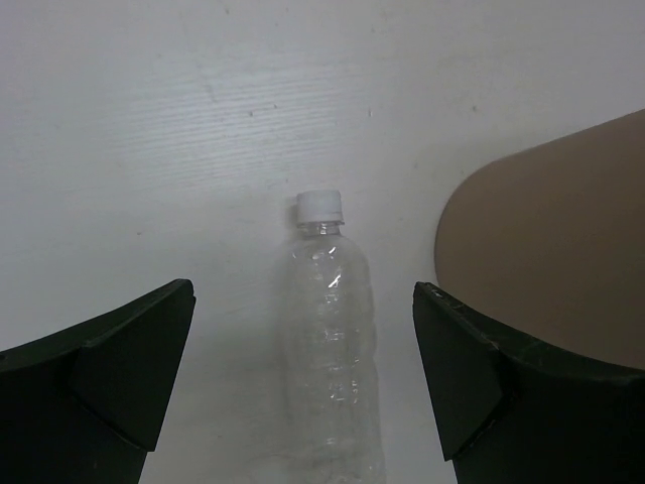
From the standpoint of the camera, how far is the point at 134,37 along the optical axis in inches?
10.73

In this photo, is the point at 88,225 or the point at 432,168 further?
the point at 432,168

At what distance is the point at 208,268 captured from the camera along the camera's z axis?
289 millimetres

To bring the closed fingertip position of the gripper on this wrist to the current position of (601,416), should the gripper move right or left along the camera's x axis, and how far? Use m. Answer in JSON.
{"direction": "right", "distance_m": 0.043}

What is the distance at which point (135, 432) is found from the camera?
0.10 m

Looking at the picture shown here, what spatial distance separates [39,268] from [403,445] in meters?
0.31

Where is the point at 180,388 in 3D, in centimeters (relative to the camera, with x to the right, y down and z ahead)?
(-9.8, 10.5, 28.9)

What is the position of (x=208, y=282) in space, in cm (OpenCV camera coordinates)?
(-7.8, 2.7, 28.9)

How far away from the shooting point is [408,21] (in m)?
0.31

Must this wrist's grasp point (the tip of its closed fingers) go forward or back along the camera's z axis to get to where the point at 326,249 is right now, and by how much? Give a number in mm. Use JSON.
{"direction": "forward", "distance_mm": 120}

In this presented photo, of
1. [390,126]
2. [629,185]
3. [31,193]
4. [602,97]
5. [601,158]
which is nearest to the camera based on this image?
[629,185]

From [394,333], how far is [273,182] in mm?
153

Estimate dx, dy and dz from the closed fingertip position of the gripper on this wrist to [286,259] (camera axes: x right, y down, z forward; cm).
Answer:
(-1.6, -0.6, 15.0)

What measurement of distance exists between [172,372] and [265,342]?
171mm

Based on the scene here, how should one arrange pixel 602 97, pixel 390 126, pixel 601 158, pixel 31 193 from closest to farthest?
pixel 601 158 < pixel 31 193 < pixel 390 126 < pixel 602 97

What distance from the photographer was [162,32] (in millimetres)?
276

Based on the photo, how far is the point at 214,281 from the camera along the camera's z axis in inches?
11.43

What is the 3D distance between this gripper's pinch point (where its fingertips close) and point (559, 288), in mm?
127

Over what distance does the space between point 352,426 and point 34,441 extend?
0.28m

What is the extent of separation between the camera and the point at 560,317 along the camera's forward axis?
187 mm

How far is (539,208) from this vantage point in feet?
0.68

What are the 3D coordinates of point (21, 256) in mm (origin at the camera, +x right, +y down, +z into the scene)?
(-199, 7, 266)

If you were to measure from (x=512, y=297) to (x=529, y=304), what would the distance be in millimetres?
15

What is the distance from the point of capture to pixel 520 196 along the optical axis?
8.97 inches

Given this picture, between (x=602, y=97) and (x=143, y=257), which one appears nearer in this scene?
(x=143, y=257)

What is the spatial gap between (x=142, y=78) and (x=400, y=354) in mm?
284

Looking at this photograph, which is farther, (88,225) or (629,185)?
(88,225)
